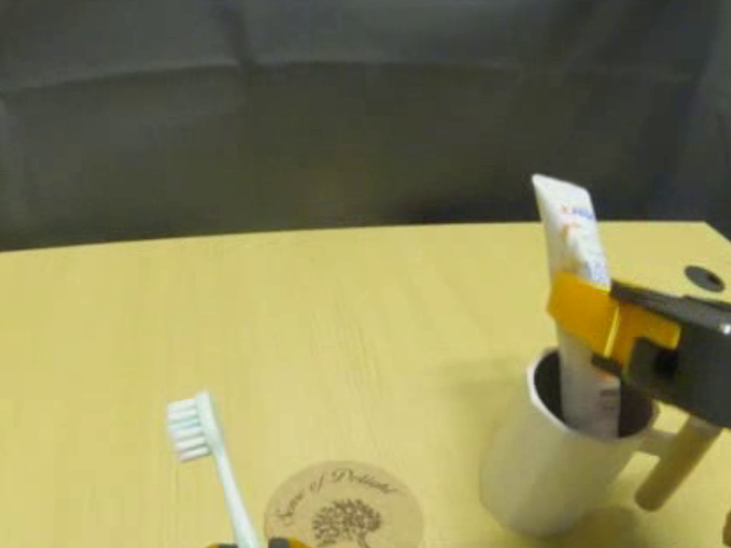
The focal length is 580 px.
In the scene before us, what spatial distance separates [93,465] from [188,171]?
0.457 metres

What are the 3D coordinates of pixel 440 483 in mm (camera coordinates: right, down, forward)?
(54, 153, 348)

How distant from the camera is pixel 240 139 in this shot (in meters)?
0.664

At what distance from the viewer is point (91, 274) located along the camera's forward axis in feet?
1.738

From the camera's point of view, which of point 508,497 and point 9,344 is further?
point 9,344

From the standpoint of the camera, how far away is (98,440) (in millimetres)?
342

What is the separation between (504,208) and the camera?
78.5 cm

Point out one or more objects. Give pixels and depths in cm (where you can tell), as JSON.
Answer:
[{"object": "toothpaste", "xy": [572, 234]}, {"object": "cup", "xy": [559, 469], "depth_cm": 27.8}, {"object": "coaster", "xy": [345, 520], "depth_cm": 31.1}]

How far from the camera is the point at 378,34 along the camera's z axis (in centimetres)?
62.3

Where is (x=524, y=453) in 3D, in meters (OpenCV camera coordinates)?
(0.092, 0.110, 0.294)

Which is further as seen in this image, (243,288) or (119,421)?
(243,288)

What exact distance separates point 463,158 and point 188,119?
0.354m

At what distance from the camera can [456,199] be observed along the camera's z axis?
764 millimetres

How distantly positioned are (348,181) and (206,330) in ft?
1.108

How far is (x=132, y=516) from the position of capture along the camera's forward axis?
29.3 centimetres

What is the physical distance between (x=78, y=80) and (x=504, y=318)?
0.561 metres

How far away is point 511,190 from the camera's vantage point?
2.529ft

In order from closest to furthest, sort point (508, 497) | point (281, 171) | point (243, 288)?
point (508, 497) < point (243, 288) < point (281, 171)
